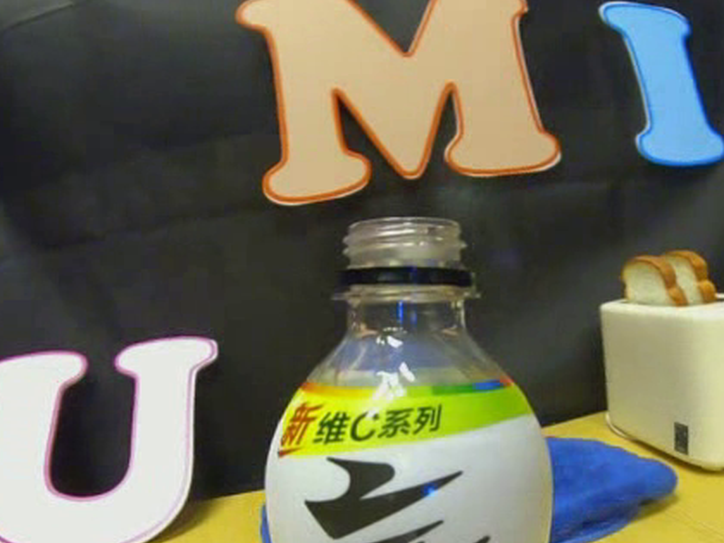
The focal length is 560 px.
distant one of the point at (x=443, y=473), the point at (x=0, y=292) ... the point at (x=0, y=292)
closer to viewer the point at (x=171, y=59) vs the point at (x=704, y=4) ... the point at (x=171, y=59)
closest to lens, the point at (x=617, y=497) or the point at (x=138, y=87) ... the point at (x=617, y=497)
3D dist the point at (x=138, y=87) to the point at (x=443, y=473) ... 68.5 cm
